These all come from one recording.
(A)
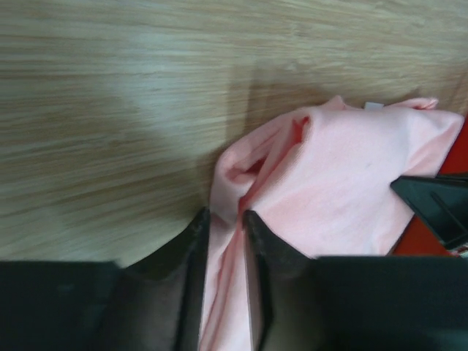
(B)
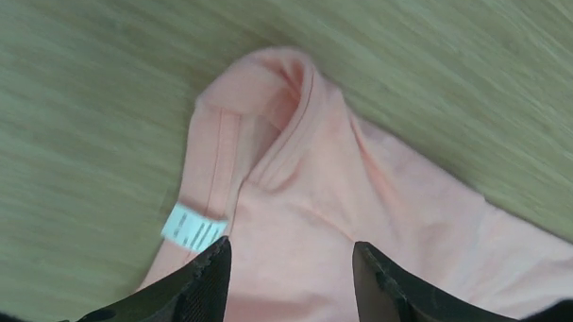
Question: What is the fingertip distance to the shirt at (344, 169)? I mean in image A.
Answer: 80 millimeters

